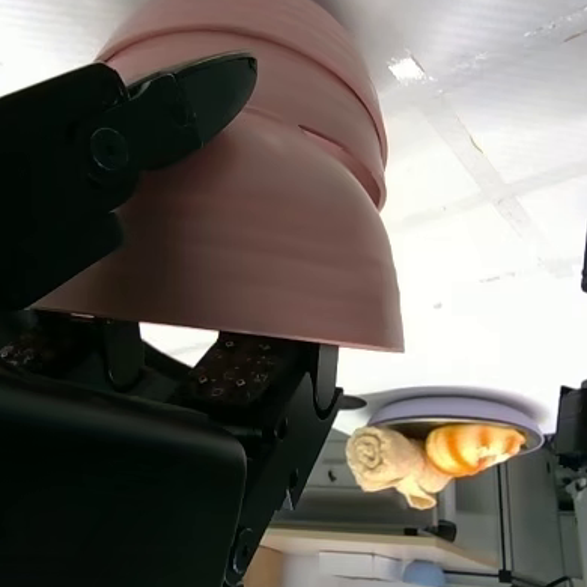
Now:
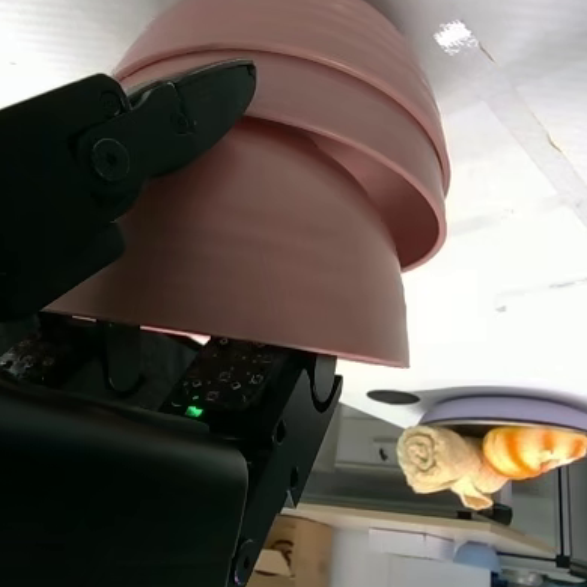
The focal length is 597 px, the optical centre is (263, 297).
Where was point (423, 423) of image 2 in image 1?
[370, 425]
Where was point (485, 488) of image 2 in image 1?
[429, 487]
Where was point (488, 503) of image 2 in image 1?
[432, 504]
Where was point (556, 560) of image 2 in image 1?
[498, 576]
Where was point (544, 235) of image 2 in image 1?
[472, 231]
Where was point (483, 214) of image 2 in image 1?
[420, 211]
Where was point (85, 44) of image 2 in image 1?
[69, 48]
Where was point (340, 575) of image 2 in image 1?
out of view
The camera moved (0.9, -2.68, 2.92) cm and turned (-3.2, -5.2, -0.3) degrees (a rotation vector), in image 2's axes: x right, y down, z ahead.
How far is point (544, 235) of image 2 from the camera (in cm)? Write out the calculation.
In image 1: (472, 231)
Lens distortion: small
Corrected for the turn = (472, 231) rotated by (3.2, 5.2, 0.3) degrees = (537, 195)
Disparity in y = 195 - 235 = -40 px
Pixels from centre = 195 - 297 = -102 px
Depth = (focal length × move down - pixels from centre × move ahead) / disparity = (597 × (-2.68) - (-102) × 2.92) / (-40) = (-1599.96 - (-297.84)) / (-40) = -1302.12 / (-40) = 32.6 cm
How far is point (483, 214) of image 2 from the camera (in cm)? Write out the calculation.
In image 1: (420, 211)
Lens distortion: small
Corrected for the turn = (420, 211) rotated by (3.2, 5.2, 0.3) degrees = (482, 175)
Disparity in y = 175 - 214 = -39 px
Pixels from centre = 175 - 297 = -122 px
Depth = (focal length × move down - pixels from centre × move ahead) / disparity = (597 × (-2.68) - (-122) × 2.92) / (-39) = (-1599.96 - (-356.24)) / (-39) = -1243.72 / (-39) = 31.9 cm
